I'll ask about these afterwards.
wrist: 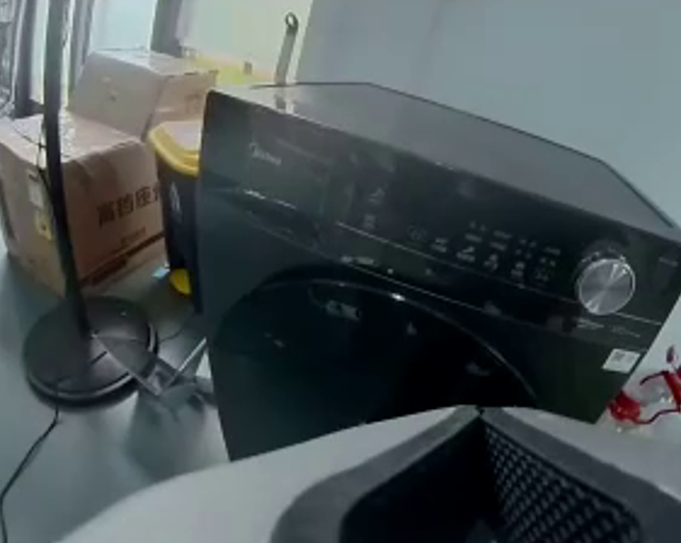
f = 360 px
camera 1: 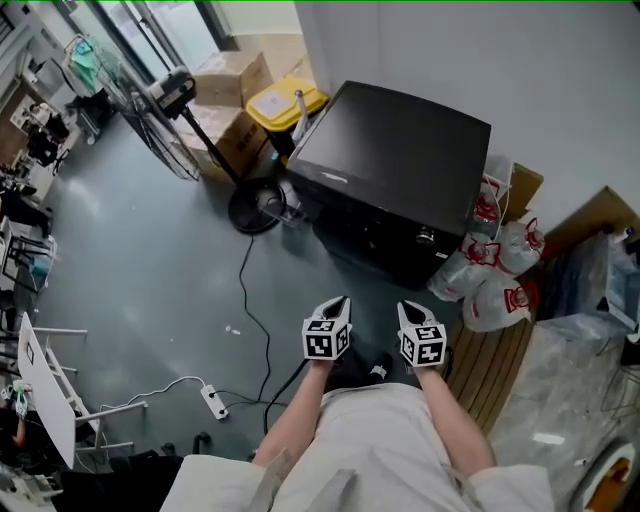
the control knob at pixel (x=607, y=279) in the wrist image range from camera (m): 0.28
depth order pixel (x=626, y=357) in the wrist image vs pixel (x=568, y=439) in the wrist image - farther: pixel (x=626, y=357) in the wrist image
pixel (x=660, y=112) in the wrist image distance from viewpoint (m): 0.66
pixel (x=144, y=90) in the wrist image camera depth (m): 1.17
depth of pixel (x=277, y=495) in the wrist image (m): 0.07
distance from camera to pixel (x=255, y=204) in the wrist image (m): 0.43
